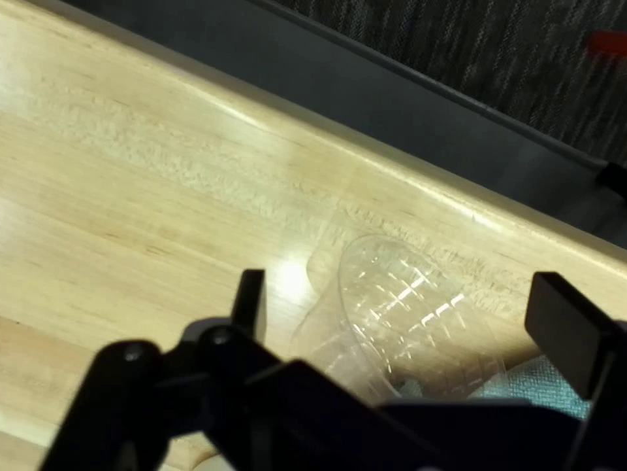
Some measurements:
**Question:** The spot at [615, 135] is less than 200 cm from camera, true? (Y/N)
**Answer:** Y

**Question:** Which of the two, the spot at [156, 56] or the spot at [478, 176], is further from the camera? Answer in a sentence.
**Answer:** The spot at [478, 176] is deeper.

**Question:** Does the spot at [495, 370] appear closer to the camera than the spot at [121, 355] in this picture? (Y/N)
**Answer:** N

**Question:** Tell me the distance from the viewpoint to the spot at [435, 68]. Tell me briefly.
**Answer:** Estimated at 112.5 cm.

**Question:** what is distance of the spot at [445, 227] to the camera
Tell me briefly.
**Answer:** Around 24.9 cm.

